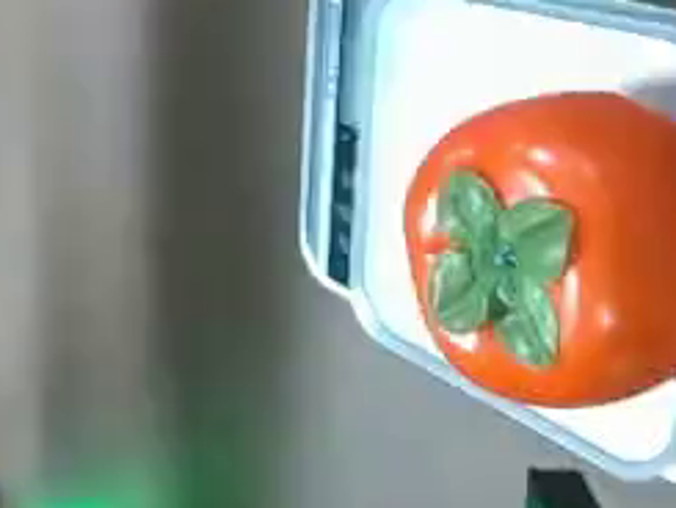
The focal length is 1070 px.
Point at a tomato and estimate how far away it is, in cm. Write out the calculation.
Position in the image: (564, 216)
Edge pixels: (529, 100), (612, 398)
Size in pixels = √((612 − 529)² + (398 − 100)²) = 309 px
True size ≈ 7.5 cm
Depth = focal length × true size / size in pixels = 1070 × 7.5 / 309 = 26.0 cm
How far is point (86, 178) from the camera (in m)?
0.675
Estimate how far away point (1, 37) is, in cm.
75.4
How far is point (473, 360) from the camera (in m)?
0.278
